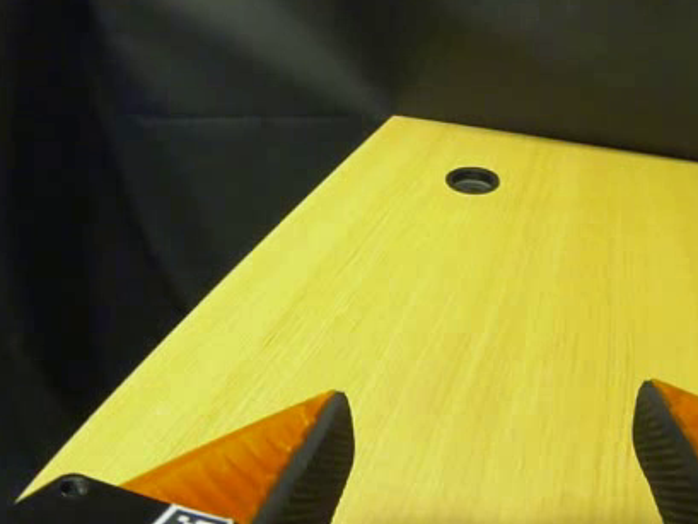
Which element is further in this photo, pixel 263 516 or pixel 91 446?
pixel 91 446

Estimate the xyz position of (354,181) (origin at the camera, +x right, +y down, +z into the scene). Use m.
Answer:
(0.004, -0.090, 0.543)

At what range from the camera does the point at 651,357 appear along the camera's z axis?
12.95 inches

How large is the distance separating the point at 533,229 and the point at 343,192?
0.608 ft

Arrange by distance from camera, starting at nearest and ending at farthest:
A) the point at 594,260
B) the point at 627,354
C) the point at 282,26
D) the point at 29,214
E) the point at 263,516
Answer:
1. the point at 263,516
2. the point at 627,354
3. the point at 594,260
4. the point at 282,26
5. the point at 29,214

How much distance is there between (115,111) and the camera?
27.25 inches

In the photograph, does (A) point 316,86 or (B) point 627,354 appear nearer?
(B) point 627,354

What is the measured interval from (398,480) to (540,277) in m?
0.223

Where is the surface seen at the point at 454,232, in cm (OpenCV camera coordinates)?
(9.1, -2.8, 46.6)

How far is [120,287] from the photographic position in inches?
33.02

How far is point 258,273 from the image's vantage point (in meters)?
0.424

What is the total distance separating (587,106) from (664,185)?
13.8 centimetres

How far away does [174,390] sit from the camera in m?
0.326

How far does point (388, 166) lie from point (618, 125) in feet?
0.911

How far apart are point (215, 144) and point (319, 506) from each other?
647 mm

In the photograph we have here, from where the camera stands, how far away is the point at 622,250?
1.418ft

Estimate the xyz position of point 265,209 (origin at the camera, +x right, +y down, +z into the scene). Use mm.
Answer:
(-119, -80, 761)

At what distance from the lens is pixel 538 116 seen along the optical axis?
58.8 cm

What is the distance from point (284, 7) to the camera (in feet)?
1.885

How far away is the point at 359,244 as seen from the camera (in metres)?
0.455

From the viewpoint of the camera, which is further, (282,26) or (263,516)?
(282,26)

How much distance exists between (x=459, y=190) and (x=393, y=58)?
0.209 meters

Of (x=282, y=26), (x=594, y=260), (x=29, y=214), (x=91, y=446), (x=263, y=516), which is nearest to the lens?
(x=263, y=516)
